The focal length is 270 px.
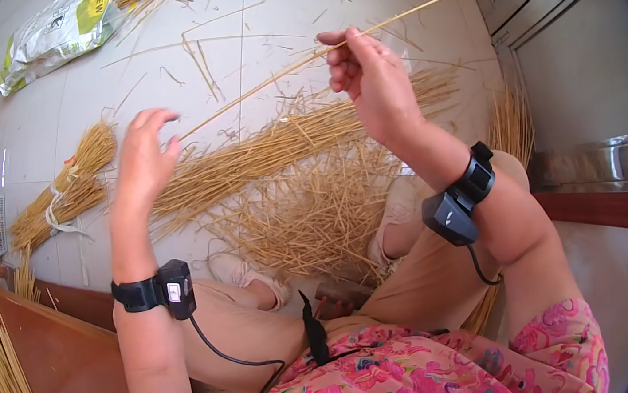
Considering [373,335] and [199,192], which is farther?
[199,192]

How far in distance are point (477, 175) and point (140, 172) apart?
35.1cm

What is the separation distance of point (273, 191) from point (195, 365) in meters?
0.48

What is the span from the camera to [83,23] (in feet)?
1.99

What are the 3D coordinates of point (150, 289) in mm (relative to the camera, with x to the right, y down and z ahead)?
(-180, 108, 256)

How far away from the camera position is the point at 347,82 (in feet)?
0.94

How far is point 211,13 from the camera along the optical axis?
0.71 m

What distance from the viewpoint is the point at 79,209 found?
652 mm

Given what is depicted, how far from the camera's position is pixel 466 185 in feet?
0.81

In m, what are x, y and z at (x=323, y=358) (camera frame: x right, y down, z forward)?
(0.024, 0.238, 0.354)

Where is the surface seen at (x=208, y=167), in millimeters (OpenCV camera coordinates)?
(-279, -78, 686)

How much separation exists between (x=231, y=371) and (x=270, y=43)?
834 mm

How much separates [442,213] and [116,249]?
0.34 meters

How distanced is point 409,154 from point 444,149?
36 millimetres

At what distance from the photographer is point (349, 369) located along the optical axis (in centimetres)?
28.8

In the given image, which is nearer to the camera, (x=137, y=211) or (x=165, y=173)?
(x=137, y=211)

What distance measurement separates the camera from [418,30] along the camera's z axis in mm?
733

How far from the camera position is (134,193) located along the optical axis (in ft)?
0.80

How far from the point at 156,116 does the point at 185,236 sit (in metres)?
0.51

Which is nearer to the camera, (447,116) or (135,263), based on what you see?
(135,263)

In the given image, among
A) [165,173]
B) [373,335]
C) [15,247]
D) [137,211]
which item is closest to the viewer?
[137,211]

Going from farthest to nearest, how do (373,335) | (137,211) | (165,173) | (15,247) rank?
(15,247)
(373,335)
(165,173)
(137,211)

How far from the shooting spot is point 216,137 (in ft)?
2.35
